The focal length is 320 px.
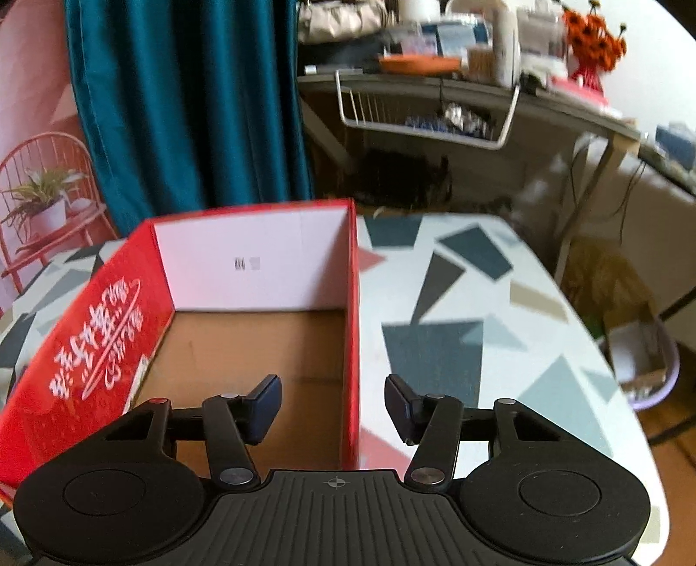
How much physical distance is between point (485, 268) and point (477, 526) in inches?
17.09

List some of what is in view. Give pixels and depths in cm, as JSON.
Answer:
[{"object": "red box", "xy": [105, 335], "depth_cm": 23.5}, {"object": "cluttered desk", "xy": [544, 100], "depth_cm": 35.0}]

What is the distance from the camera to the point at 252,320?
1.155ft

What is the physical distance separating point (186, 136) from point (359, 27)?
1.457ft

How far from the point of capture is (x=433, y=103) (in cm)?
56.3

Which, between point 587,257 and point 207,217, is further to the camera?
point 587,257

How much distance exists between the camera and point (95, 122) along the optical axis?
0.391 m

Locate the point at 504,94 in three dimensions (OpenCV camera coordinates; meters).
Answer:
(0.281, -0.341, 0.393)

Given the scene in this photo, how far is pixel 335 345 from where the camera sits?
1.046 feet

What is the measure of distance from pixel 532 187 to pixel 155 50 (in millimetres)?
1106

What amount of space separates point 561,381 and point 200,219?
406 mm

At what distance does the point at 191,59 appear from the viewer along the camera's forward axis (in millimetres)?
395

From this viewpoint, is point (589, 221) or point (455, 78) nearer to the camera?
point (455, 78)

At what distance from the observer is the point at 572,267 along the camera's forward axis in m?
0.777

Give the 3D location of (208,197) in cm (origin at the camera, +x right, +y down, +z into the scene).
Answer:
(-23.5, -20.2, 56.6)

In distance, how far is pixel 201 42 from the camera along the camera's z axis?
37.6 centimetres

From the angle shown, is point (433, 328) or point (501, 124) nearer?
point (433, 328)

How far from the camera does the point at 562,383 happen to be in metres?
0.267
